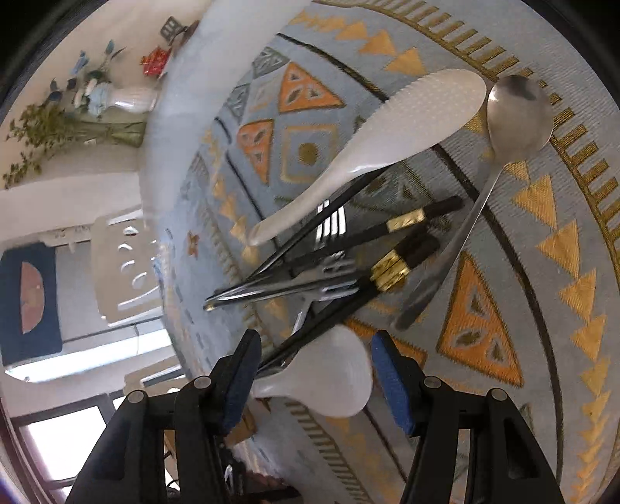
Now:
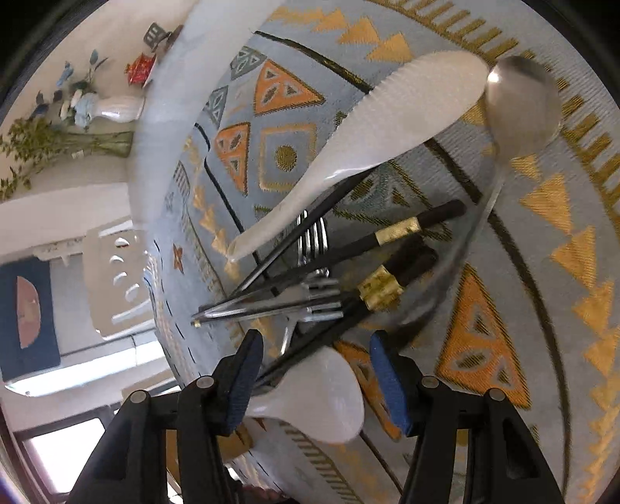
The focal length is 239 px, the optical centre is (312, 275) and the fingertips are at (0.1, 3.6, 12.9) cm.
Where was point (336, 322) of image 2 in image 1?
[349, 301]
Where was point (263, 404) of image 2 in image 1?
[272, 384]
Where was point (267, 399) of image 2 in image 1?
[276, 379]
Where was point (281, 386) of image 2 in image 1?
[291, 366]
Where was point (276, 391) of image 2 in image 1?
[285, 371]
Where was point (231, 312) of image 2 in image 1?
[247, 294]
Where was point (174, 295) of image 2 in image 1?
[187, 281]
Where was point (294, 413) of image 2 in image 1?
[302, 390]
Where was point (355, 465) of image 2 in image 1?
[358, 446]
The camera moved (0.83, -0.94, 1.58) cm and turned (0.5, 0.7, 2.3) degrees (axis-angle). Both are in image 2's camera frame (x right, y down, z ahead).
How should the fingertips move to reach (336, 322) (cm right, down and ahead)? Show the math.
Match in image 1: (349, 301)
Lens distortion: small
Corrected for the turn = (349, 301) rotated by (-0.5, -0.7, -2.3) degrees = (347, 302)
Disparity in y = 302 - 322 = -20 px
Pixels from centre = 302 - 275 = 27 px
Depth = (focal length * move down - pixels from centre * move ahead) / disparity = (239 * (-0.94) - 27 * 1.58) / (-20) = (-224.66 - 42.66) / (-20) = -267.32 / (-20) = 13.4 cm
Right of the camera = (x - centre x) * depth / focal length = (336 - 312) * 13.4 / 239 = 1.3 cm
Down from the camera = (y - centre y) * depth / focal length = (322 - 275) * 13.4 / 239 = 2.6 cm
Offset = (right, down, depth) - fingertips = (1.3, 2.6, 13.4) - (0.1, 3.6, 12.9) = (1.2, -1.0, 0.5) cm
Between the fingers? maybe
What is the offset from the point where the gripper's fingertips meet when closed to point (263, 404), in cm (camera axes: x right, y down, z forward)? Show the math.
Match in image 1: (272, 384)
Lens distortion: too large to triangulate
Depth: about 17.4 cm
Right of the camera: about -4.0 cm
Down from the camera: about 10.7 cm
Offset = (right, down, depth) - fingertips = (-4.0, 10.7, 17.4) - (0.1, 3.6, 12.9) = (-4.1, 7.1, 4.5) cm
Between the fingers? no
